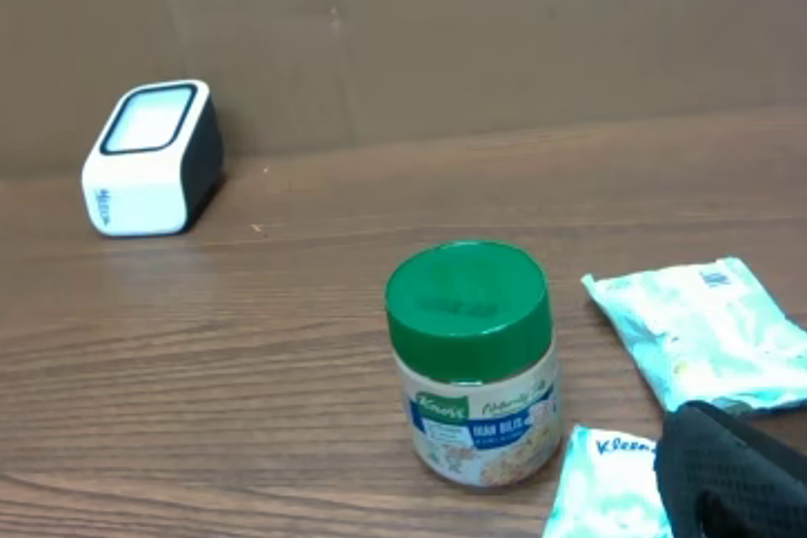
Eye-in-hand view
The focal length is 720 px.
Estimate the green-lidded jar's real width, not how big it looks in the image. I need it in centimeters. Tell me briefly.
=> 5.8 centimetres
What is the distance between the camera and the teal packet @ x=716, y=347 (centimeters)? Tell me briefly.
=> Depth: 30.7 centimetres.
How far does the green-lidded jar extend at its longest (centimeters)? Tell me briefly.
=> It's 10.0 centimetres long.
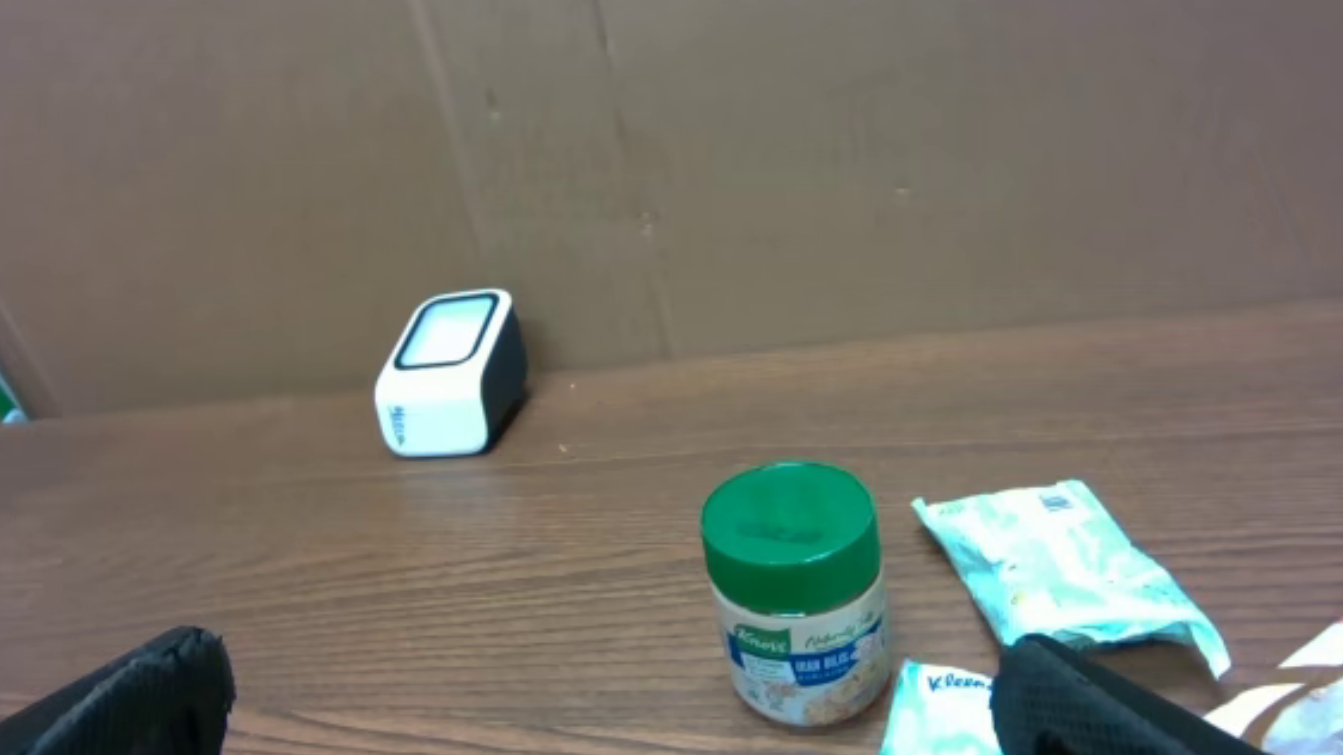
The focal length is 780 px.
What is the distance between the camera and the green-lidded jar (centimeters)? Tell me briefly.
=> Depth: 28.5 centimetres.
